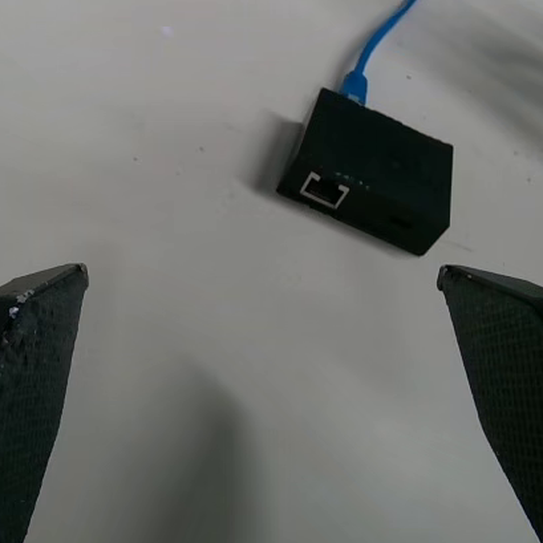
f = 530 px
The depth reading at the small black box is 167 mm.
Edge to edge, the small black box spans 52 mm.
